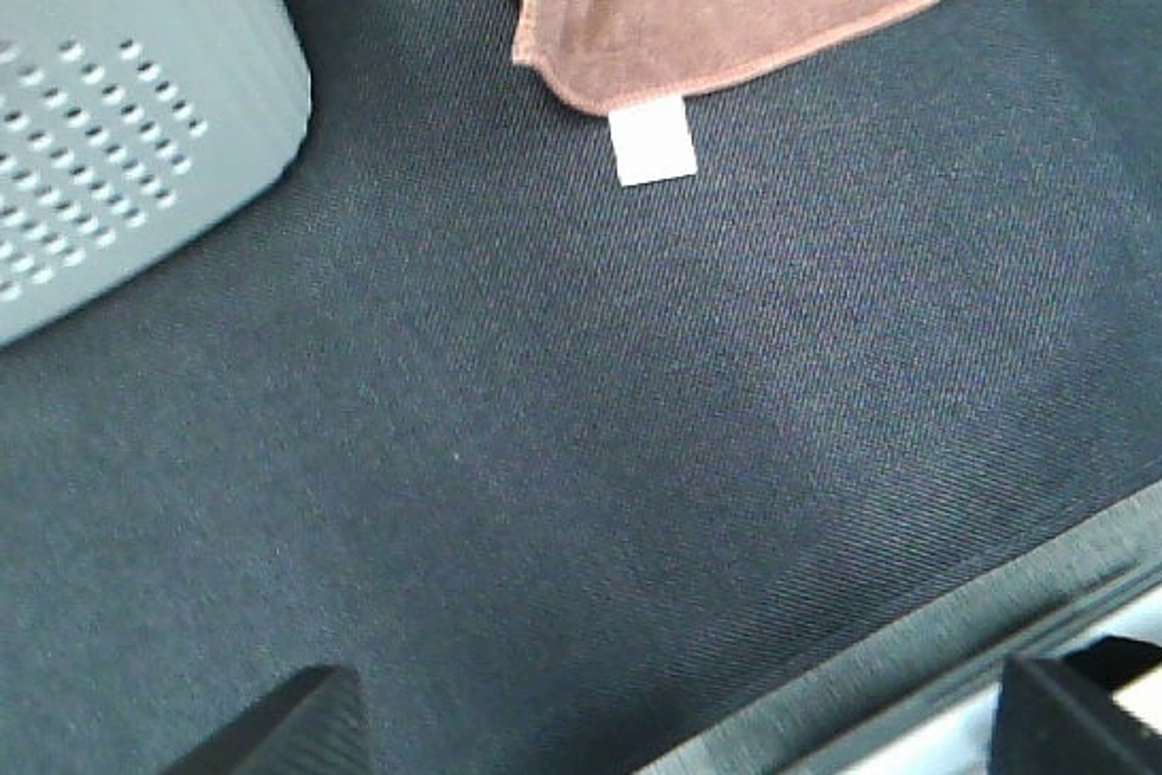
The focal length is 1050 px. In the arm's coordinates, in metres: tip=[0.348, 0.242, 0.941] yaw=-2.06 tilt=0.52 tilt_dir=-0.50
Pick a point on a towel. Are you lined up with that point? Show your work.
Towel: at (682, 39)
Going straight down, the gripper lands at: (656, 664)
Offset right in the picture ~ 0.006 m
Offset up in the picture ~ 0.212 m
Picture right, in the arm's axes = (cos(yaw), sin(yaw)) = (cos(-2.06), sin(-2.06)) = (-0.470, -0.883)
Picture up, in the arm's axes = (-sin(yaw), cos(yaw)) = (0.883, -0.470)
Move = offset right * picture right + offset up * picture up = 0.006 * (-0.470, -0.883) + 0.212 * (0.883, -0.470) = (0.184, -0.105) m
Goal = tip + move = (0.348, 0.242) + (0.184, -0.105) = (0.532, 0.137) m
Length of the move = sqrt(0.184**2 + (-0.105)**2) = 0.212 m
Lined up (within 0.02 m)? 0.212 >= 0.02, so no
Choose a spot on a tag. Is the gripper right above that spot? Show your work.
Tag: at (654, 141)
Going straight down, the gripper lands at: (656, 664)
Offset right in the picture ~ -0.004 m
Offset up in the picture ~ 0.175 m
Picture right, in the arm's axes = (cos(yaw), sin(yaw)) = (cos(-2.06), sin(-2.06)) = (-0.470, -0.883)
Picture up, in the arm's axes = (-sin(yaw), cos(yaw)) = (0.883, -0.470)
Move = offset right * picture right + offset up * picture up = -0.004 * (-0.470, -0.883) + 0.175 * (0.883, -0.470) = (0.156, -0.079) m
Goal = tip + move = (0.348, 0.242) + (0.156, -0.079) = (0.504, 0.163) m
Length of the move = sqrt(0.156**2 + (-0.079)**2) = 0.175 m
Lined up (within 0.02 m)? 0.175 >= 0.02, so no
